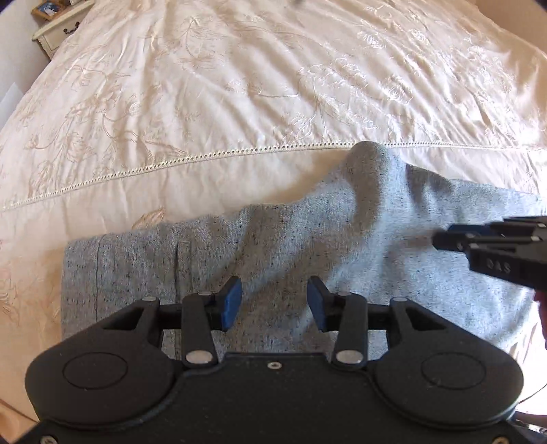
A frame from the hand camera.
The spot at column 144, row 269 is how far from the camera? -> 17.6 cm
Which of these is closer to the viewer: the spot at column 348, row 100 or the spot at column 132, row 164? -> The spot at column 132, row 164
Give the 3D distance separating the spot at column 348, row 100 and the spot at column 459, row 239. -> 20.2 cm
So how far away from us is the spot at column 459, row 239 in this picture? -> 16.2 cm
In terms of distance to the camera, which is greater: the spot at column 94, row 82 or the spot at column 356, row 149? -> The spot at column 94, row 82
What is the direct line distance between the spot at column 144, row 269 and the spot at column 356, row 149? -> 21.0 cm
